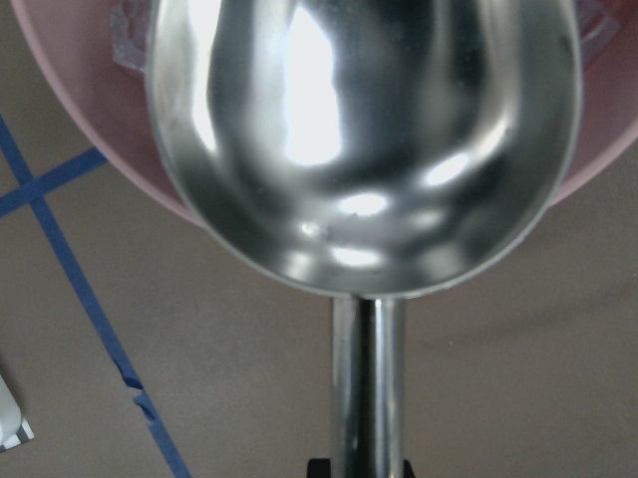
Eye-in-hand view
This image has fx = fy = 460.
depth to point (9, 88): 24.1 cm
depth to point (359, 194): 11.8 cm
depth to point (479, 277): 22.5 cm
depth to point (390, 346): 10.6 cm
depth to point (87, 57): 16.1 cm
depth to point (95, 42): 16.7 cm
